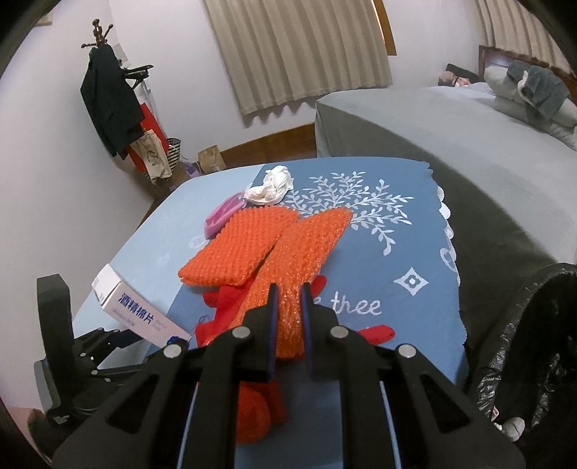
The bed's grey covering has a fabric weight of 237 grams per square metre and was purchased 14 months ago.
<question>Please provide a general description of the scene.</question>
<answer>A table with a blue, white-patterned surface holds several soft orange and red items, a purple item and a crumpled white item. A bed with grey covering stands behind it to the right, while beige curtains and a stand with hanging garments are visible in the background. Black gripper fingers extend over the table from the lower edge of the view.</answer>
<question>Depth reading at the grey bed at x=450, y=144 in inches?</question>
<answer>18.3 inches</answer>
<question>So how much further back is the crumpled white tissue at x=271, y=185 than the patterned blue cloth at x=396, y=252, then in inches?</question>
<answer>4.3 inches</answer>
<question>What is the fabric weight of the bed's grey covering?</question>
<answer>The fabric weight of the bed's grey covering is 237 grams per square metre.</answer>
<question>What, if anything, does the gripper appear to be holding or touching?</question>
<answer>Apparently an orange cloth.</answer>
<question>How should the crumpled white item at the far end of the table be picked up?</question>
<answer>It should be pinched gently, as it appears light and could tear easily.</answer>
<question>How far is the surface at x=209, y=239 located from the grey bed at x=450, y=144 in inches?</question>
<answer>25.8 inches</answer>
